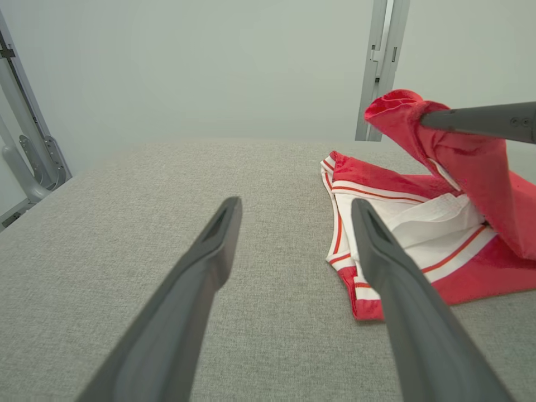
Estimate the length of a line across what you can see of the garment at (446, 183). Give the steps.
True size: about 16.4 cm
Endpoints: (432, 102), (468, 300)
Apparent size = sqrt((468 - 432)^2 + (300 - 102)^2) = 201 px
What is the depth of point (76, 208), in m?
0.328
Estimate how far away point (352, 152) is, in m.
0.446
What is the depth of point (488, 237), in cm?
25.5
